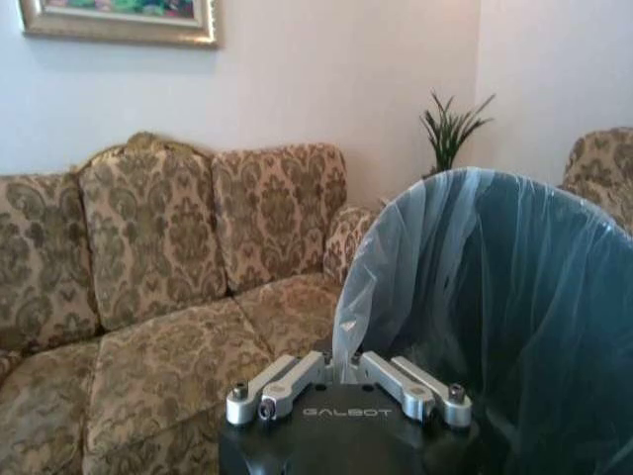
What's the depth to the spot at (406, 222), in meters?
0.240 meters or so.
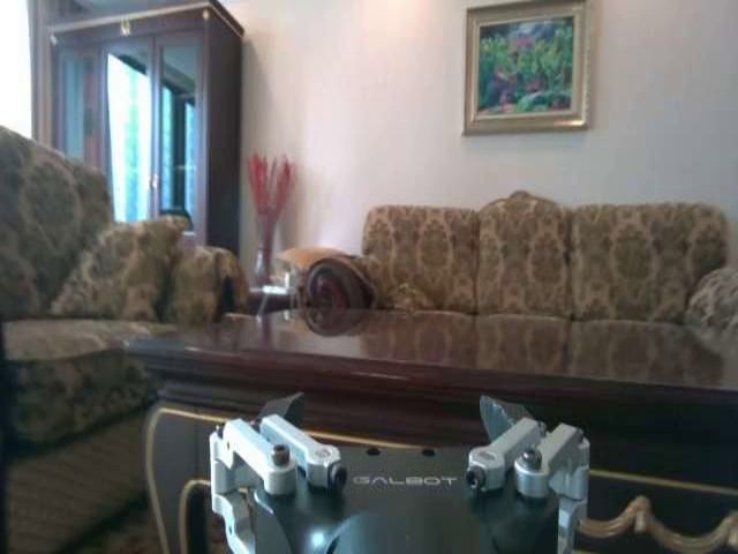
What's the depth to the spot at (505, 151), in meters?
2.561 meters or so.
